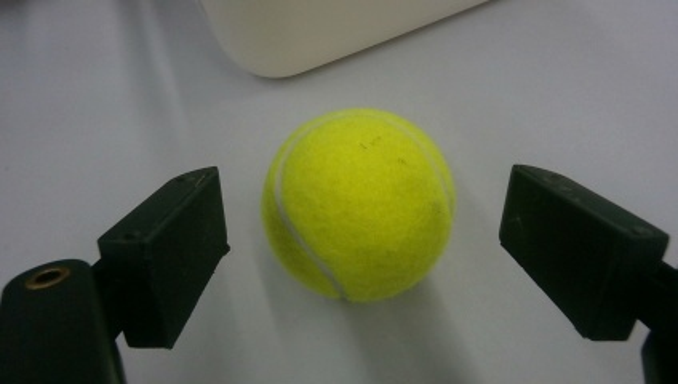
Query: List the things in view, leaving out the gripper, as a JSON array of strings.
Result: ["yellow tennis ball", "off-white object with a rounded corner"]
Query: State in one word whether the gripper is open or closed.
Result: Open
Query: Need depth of the ball at column 358, row 204 from the camera. [centimeters] No need to be exact. Reply in plain English.
Result: Around 10 cm.
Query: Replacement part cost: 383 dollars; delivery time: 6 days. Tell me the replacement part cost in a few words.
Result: 383 dollars
Query: Which is closer to where the photo was taken from, the point at column 549, row 162 or the point at column 325, row 215? Reply in plain English.
Result: It's the point at column 325, row 215.
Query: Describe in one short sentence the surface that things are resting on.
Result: Things are resting on a plain, whitish surface.
